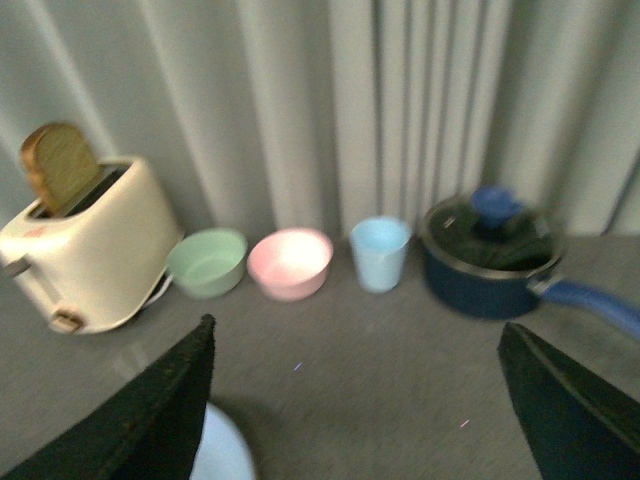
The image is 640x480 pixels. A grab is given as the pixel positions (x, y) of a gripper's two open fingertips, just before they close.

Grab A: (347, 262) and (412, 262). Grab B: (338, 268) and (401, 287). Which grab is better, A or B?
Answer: A

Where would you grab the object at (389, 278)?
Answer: [[346, 263], [413, 265]]

